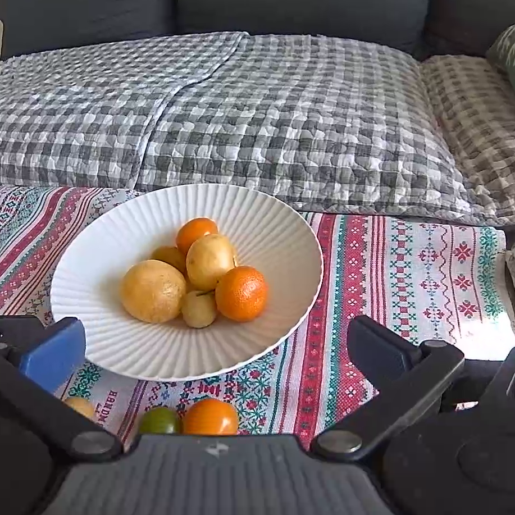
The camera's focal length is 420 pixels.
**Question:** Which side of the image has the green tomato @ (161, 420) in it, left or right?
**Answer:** left

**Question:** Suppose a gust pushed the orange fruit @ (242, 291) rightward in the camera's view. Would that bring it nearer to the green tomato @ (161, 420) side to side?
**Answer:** no

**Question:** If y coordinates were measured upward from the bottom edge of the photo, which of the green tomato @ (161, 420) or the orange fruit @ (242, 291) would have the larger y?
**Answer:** the orange fruit

